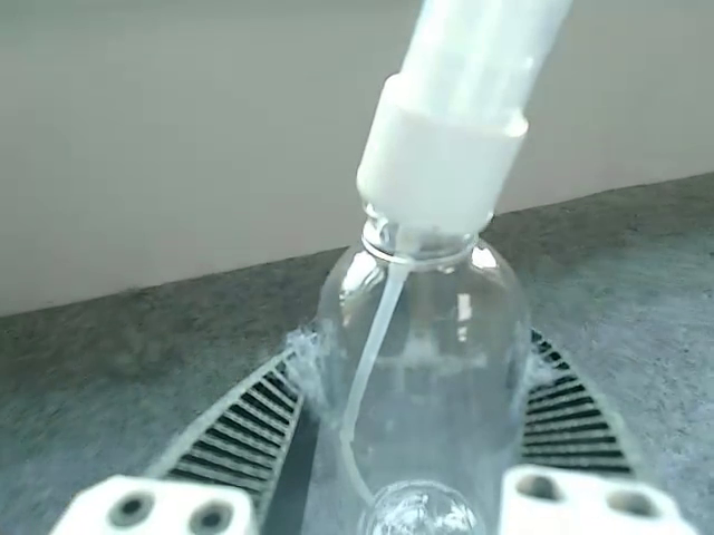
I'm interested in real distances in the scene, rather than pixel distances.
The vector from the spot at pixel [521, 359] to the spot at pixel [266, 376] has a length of 5.4 centimetres.
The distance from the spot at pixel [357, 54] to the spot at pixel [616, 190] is 32.2 centimetres.
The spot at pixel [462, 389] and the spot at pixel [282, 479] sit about 3.8 centimetres from each other.
